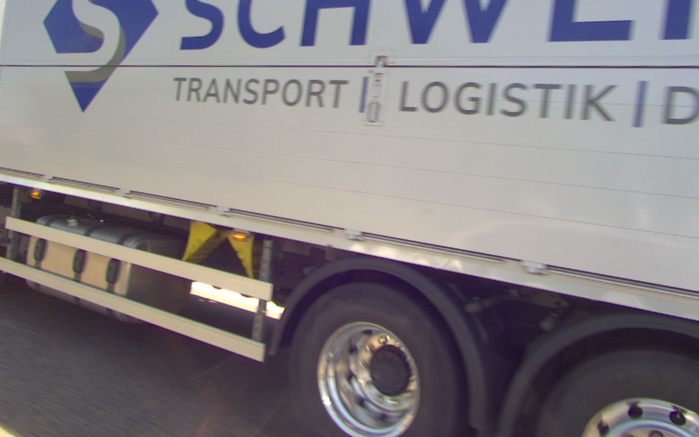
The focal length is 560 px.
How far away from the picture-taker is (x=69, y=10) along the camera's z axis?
4.46 meters

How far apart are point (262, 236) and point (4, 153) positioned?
2976mm

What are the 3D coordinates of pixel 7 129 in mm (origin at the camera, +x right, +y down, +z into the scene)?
(-2968, -746, 4777)

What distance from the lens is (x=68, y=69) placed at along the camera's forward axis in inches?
170

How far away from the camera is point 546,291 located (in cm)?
247

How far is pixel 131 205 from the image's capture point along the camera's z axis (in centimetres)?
393

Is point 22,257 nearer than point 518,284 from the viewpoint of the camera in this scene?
No

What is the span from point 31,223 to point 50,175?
506 mm

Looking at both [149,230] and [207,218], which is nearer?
[207,218]

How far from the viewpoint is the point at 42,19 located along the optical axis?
4.69 meters

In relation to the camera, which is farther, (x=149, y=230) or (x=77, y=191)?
(x=149, y=230)

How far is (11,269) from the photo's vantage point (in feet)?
15.1

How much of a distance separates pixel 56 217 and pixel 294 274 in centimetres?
216

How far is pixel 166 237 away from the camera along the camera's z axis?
14.4 feet

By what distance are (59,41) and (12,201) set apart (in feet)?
4.42

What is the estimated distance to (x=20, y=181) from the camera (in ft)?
15.3

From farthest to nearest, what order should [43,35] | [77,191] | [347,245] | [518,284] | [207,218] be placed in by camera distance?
[43,35] > [77,191] > [207,218] > [347,245] > [518,284]

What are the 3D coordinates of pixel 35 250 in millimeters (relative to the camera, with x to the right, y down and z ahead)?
(-2558, 249, 4539)

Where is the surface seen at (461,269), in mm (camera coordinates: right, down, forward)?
(532, 229, 2687)

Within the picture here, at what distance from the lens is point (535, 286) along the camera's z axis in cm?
248

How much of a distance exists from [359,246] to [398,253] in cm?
24

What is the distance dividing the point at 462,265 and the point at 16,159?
3985 millimetres

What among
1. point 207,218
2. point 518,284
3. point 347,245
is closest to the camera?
point 518,284
